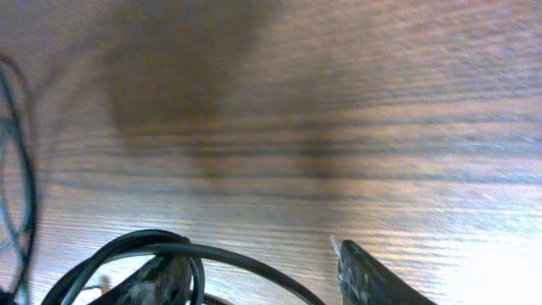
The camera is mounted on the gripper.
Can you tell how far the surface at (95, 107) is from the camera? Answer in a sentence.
The surface at (95, 107) appears at a camera distance of 16.2 centimeters.

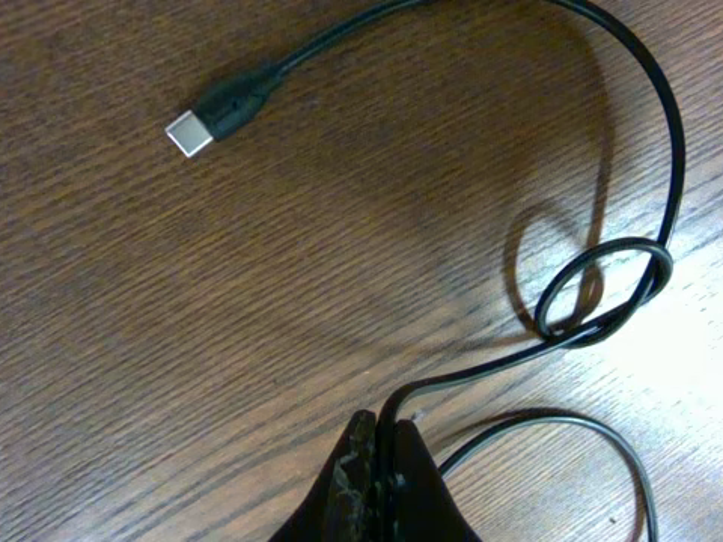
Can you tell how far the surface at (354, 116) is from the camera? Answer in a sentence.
The surface at (354, 116) appears at a camera distance of 12.5 centimeters.

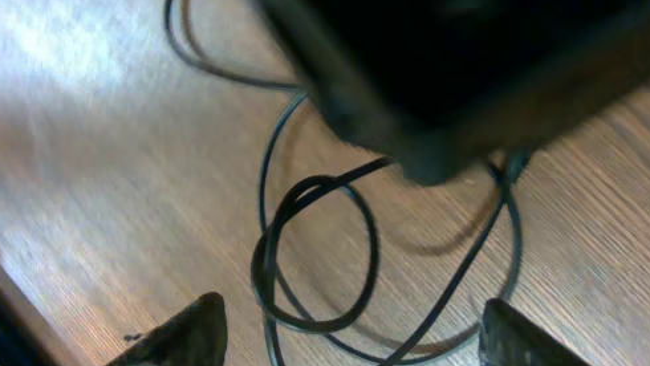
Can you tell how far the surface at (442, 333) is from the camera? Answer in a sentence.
The surface at (442, 333) appears at a camera distance of 19.1 centimeters.

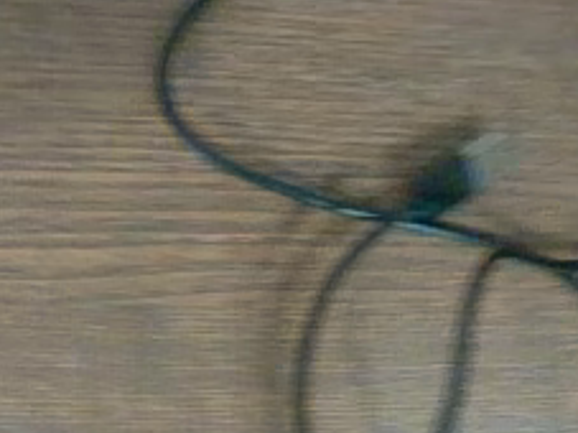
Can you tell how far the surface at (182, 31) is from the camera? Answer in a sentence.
The surface at (182, 31) appears at a camera distance of 24.3 centimeters.

